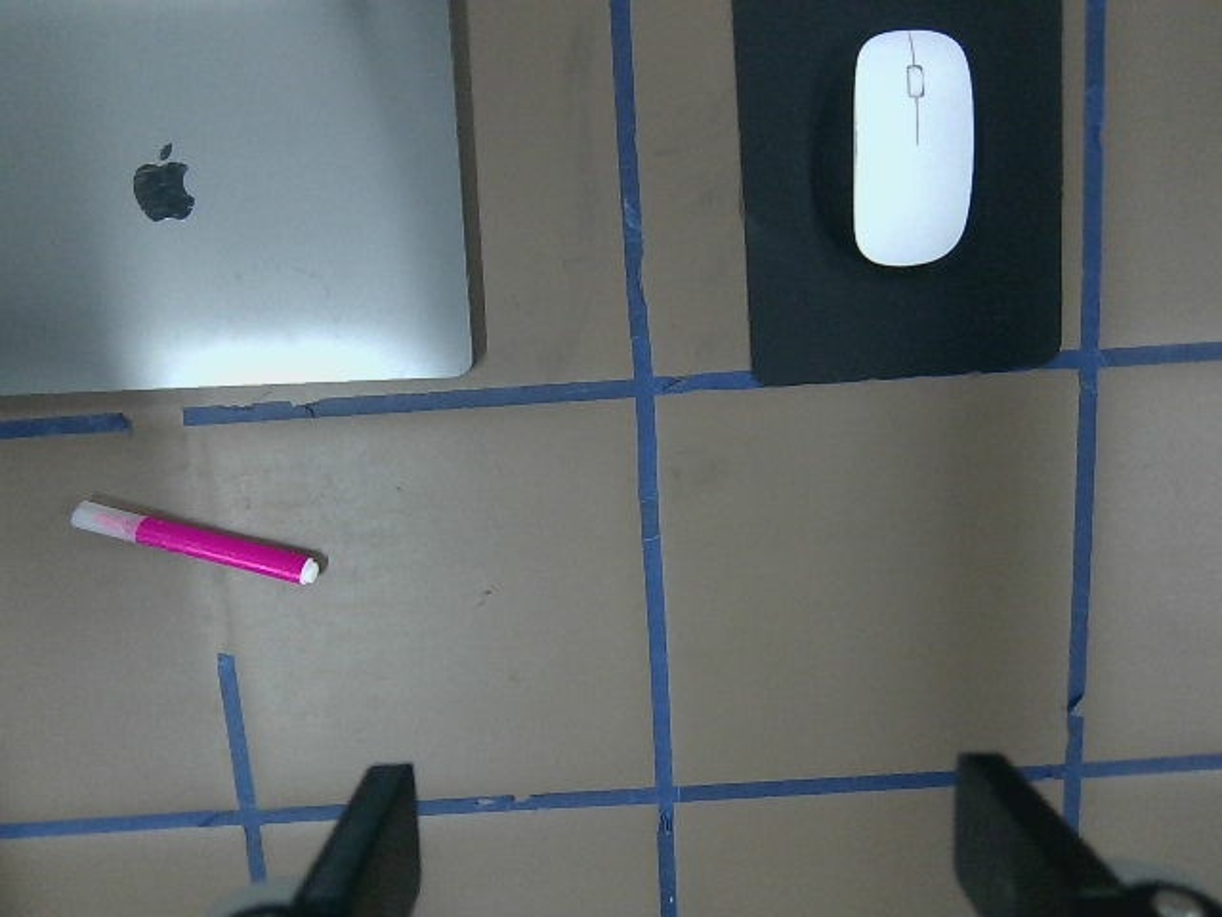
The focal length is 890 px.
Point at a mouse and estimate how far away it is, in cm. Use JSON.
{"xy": [915, 144], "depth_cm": 43.1}
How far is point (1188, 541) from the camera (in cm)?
49.3
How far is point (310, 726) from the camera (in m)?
0.515
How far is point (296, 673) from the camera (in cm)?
50.9
